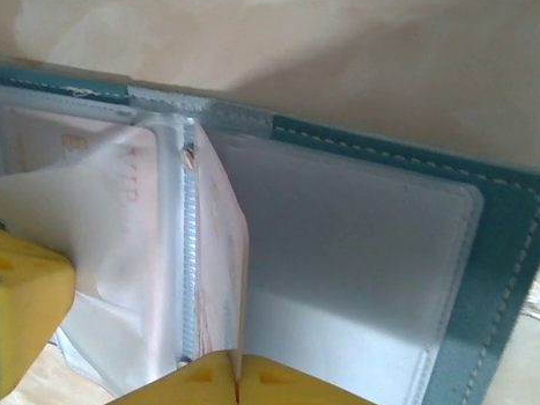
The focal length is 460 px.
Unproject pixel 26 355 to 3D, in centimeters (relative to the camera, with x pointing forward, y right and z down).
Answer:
(11.9, -6.7, 4.2)

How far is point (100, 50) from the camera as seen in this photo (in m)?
0.12

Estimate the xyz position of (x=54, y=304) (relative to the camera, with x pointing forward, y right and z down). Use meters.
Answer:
(0.131, -0.064, 0.031)

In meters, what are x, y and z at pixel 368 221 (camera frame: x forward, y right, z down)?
(0.111, 0.023, 0.005)

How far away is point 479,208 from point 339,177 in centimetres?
3.1

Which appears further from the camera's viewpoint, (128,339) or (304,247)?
(128,339)

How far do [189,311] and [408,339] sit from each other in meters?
0.07

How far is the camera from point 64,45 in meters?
0.12

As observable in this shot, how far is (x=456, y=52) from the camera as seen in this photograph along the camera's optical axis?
92 mm

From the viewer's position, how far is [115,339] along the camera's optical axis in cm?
15.5

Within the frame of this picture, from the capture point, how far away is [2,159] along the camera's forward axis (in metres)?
0.14

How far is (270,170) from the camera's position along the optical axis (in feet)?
0.38

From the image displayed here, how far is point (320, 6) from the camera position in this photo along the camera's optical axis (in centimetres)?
9.6

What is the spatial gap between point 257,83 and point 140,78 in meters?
0.03

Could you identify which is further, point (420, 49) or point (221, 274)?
point (221, 274)

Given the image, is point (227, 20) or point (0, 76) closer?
point (227, 20)

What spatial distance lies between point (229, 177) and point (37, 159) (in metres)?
0.07

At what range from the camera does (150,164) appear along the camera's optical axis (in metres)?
0.12

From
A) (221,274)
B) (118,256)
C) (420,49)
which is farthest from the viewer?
(118,256)

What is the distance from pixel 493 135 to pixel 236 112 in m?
0.06

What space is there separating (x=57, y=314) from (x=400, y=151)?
0.356 ft

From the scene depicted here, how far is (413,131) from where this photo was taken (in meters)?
0.10

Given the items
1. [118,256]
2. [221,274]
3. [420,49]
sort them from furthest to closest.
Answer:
[118,256]
[221,274]
[420,49]
